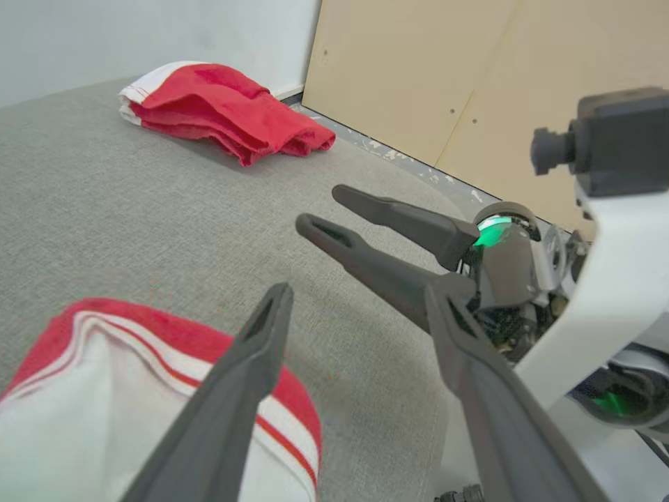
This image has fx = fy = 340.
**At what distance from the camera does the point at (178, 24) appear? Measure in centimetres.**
About 74.6 cm

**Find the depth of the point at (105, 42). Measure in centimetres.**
About 62.1 cm

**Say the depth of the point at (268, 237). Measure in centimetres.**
About 27.7 cm

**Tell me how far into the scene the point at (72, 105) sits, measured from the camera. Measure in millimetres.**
About 346 mm

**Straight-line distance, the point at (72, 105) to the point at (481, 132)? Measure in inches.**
About 43.2 in

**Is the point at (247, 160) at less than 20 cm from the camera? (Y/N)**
N

